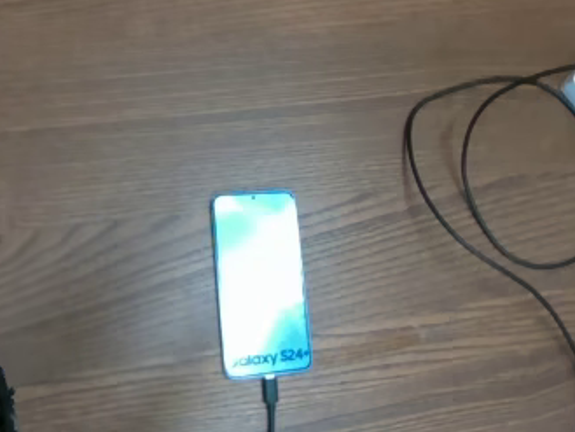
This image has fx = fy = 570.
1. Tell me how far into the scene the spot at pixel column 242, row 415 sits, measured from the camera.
48 centimetres
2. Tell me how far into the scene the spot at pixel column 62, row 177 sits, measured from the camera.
49 centimetres
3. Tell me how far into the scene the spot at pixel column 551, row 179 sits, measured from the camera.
60 centimetres
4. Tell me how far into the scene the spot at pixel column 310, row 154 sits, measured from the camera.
54 centimetres
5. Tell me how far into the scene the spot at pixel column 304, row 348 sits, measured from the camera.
49 centimetres
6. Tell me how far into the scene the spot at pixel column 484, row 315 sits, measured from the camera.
55 centimetres
